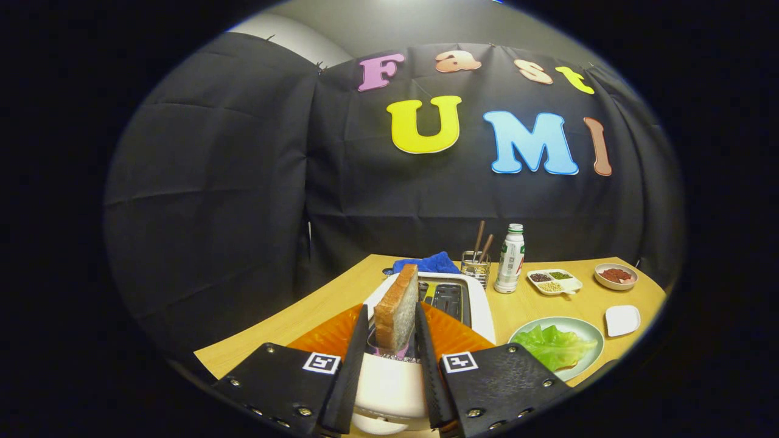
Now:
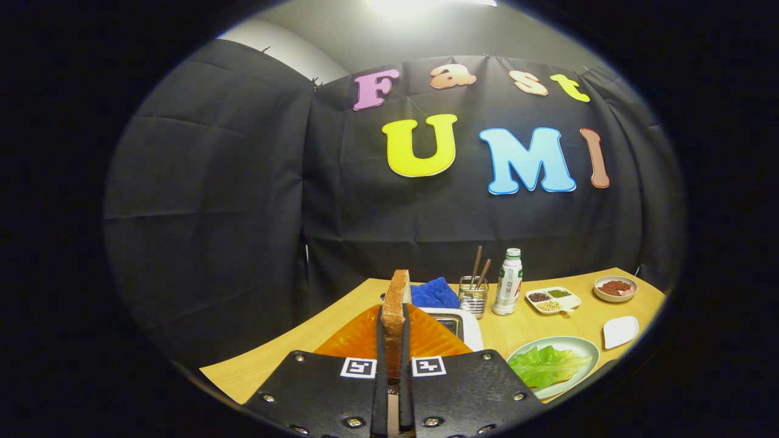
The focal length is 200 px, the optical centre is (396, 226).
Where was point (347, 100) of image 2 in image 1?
[351, 81]
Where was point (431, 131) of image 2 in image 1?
[435, 111]
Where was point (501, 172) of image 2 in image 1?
[504, 152]
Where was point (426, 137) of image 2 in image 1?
[430, 117]
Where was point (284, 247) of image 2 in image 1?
[287, 224]
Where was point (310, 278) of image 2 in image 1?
[312, 253]
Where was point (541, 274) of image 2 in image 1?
[542, 255]
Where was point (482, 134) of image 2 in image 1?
[486, 115]
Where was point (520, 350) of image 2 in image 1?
[522, 328]
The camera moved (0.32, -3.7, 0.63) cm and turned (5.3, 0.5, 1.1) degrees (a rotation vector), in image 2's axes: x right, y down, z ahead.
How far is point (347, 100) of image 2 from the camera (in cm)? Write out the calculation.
Match in image 1: (351, 81)
Lens distortion: too large to triangulate
Depth ≈ 85.2 cm
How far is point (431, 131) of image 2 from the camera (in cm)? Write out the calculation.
Match in image 1: (435, 111)
Lens distortion: too large to triangulate
Depth ≈ 72.4 cm
